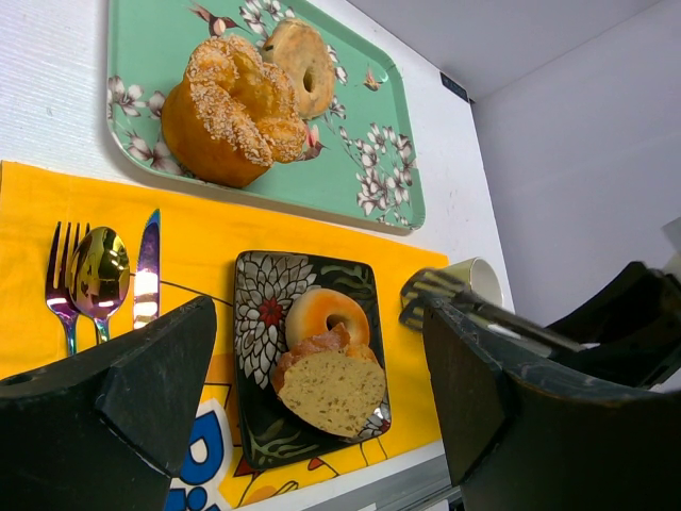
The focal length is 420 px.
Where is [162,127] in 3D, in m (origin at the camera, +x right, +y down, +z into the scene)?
(-0.157, -0.122, 0.382)

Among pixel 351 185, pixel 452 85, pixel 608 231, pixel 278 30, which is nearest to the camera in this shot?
pixel 278 30

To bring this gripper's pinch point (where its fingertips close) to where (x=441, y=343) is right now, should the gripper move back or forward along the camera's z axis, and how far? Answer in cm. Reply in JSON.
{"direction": "back", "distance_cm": 2.5}

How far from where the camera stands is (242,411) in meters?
0.35

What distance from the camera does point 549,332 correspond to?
394 mm

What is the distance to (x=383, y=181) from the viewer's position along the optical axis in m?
0.60

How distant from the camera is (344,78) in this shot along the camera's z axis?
0.60m

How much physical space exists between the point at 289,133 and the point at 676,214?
690mm

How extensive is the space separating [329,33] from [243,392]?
514 millimetres

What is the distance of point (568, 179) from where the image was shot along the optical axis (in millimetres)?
818

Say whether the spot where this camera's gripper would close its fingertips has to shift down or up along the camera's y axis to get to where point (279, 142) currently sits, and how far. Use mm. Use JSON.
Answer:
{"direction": "up", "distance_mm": 121}

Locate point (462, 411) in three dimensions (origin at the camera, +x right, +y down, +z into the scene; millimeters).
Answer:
(33, 38, 105)

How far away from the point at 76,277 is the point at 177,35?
273mm

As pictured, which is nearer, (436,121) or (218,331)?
(218,331)

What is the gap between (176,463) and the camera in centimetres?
11.2

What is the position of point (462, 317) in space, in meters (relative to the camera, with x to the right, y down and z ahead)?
(0.038, 0.017, 0.122)

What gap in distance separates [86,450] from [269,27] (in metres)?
0.55

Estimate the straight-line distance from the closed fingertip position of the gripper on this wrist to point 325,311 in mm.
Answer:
259

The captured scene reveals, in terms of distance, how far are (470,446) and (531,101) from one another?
0.96 meters

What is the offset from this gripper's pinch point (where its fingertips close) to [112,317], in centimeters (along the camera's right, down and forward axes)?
(-16.2, 2.7, 16.5)

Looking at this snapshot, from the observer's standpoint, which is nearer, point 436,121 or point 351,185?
point 351,185

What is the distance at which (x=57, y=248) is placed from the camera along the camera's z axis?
11.72 inches

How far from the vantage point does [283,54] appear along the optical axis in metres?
0.46

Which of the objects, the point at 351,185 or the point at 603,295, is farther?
the point at 351,185

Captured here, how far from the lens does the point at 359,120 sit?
1.974 ft

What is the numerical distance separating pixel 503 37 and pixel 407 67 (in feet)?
0.68

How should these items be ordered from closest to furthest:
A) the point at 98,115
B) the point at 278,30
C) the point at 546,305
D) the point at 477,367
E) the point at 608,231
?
the point at 477,367 < the point at 98,115 < the point at 278,30 < the point at 608,231 < the point at 546,305
